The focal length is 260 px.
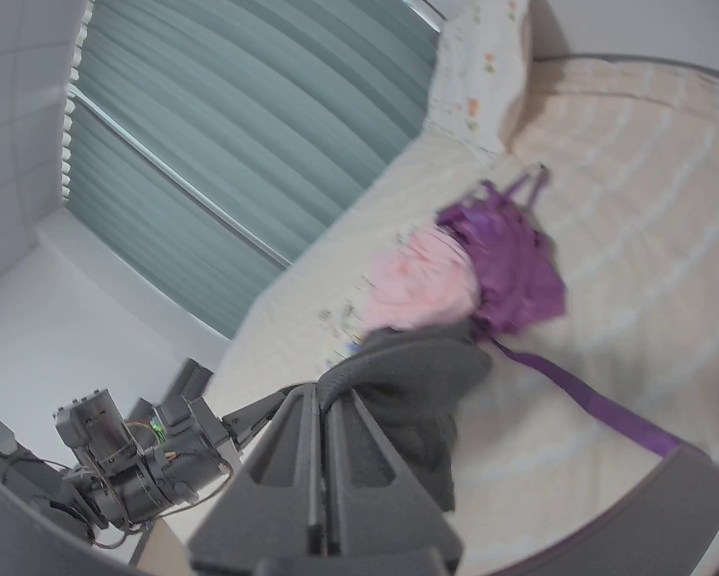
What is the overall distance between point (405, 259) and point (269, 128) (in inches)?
55.42

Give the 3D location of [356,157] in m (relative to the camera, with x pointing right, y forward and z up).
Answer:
(-0.003, 1.421, 0.766)

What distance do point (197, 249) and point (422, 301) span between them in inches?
88.73

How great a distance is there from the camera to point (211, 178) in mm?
1538

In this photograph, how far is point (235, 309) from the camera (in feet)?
8.14

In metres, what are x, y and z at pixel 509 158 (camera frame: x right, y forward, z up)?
(0.316, 0.460, 0.250)

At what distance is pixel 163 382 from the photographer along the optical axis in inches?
91.19

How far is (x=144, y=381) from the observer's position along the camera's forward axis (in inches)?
85.22

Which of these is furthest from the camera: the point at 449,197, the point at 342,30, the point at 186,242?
the point at 186,242

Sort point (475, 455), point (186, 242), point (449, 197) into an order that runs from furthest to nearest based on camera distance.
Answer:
point (186, 242) > point (449, 197) > point (475, 455)

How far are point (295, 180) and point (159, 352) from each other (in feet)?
8.24

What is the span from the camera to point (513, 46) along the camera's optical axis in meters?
0.34

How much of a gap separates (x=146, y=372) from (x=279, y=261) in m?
2.06

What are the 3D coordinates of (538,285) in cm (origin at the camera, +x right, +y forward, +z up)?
(20.7, 27.6, -0.2)

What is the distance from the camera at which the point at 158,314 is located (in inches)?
91.23

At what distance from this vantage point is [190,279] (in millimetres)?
2257

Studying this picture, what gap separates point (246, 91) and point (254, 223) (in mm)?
924

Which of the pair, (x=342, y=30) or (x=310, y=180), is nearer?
(x=342, y=30)

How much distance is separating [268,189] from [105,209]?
1.95m

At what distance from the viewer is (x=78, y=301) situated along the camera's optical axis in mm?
1861

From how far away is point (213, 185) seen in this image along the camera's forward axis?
1.57 metres

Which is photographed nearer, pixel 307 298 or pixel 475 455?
pixel 475 455
